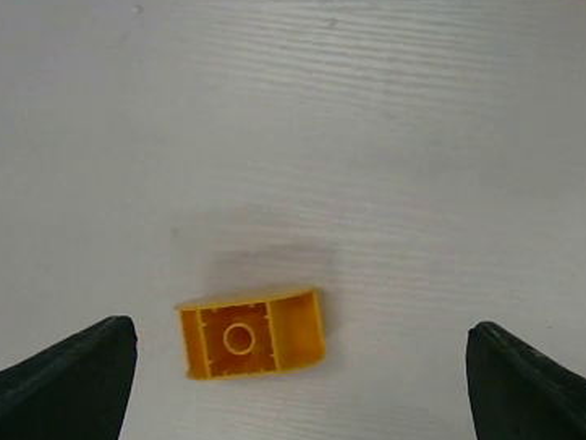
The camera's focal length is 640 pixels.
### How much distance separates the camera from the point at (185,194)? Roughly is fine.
0.30 m

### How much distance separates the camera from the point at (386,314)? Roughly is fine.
0.29 m

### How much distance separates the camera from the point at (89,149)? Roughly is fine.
0.31 m

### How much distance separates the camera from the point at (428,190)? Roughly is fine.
0.28 m

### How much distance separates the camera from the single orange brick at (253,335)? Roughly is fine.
0.26 m

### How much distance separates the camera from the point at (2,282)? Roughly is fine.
0.33 m

